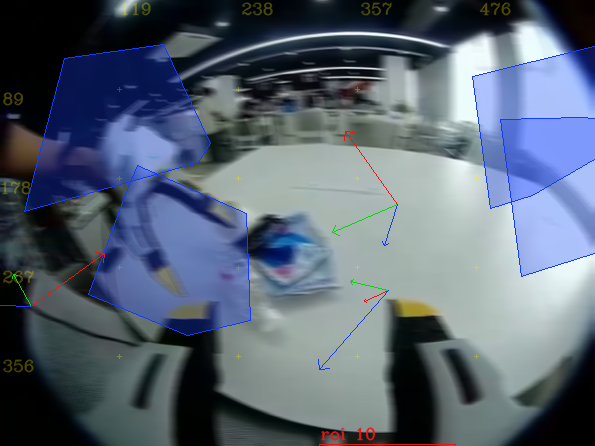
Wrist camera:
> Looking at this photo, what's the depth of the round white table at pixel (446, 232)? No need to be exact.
37 cm
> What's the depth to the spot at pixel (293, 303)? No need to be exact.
28 cm
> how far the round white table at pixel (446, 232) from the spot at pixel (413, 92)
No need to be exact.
600 cm
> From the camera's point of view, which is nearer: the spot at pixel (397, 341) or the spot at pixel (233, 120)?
The spot at pixel (397, 341)
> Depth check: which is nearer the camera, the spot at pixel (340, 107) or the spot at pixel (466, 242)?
The spot at pixel (466, 242)
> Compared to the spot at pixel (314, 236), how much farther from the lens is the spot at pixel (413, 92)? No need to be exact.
373 cm
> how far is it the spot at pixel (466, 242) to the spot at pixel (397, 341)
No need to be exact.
43 cm
